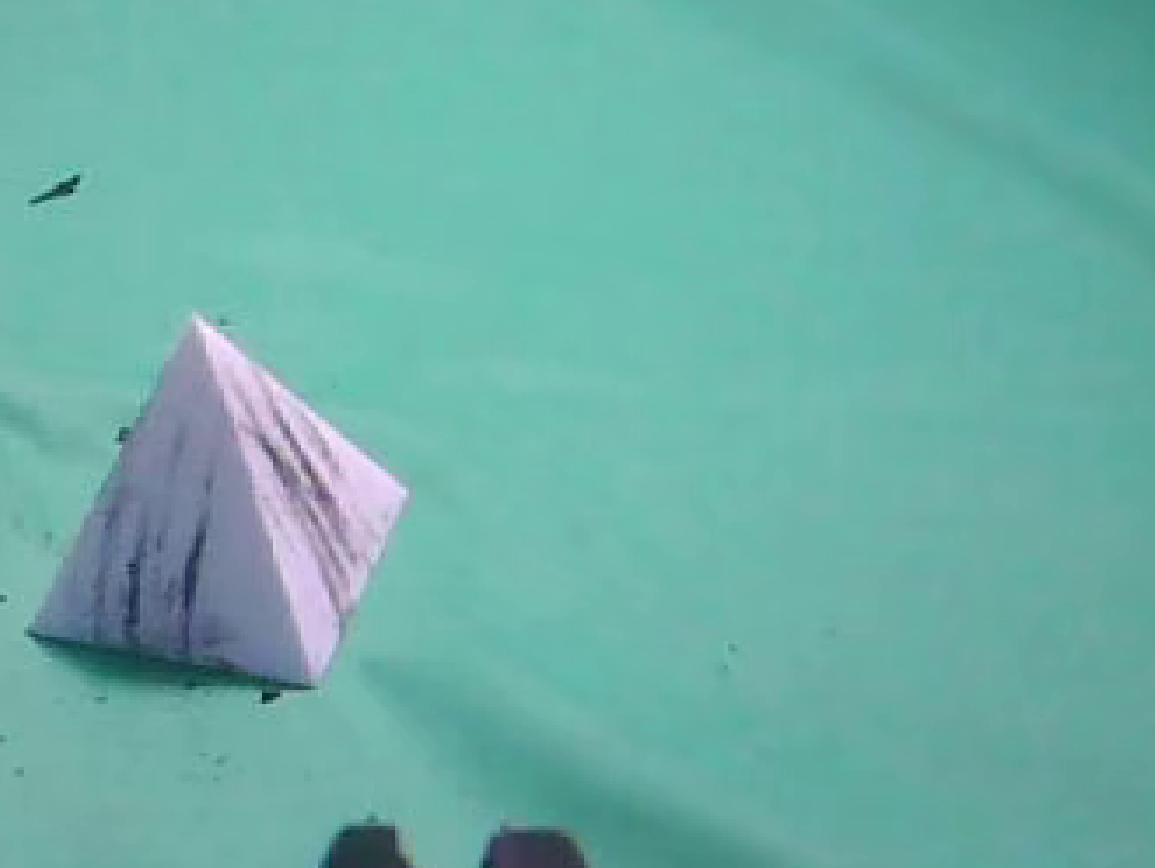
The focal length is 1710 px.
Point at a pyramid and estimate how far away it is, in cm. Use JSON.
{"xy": [239, 526], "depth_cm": 31.0}
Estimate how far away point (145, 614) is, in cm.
31.9
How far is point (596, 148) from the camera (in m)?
0.47
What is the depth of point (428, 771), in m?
0.30
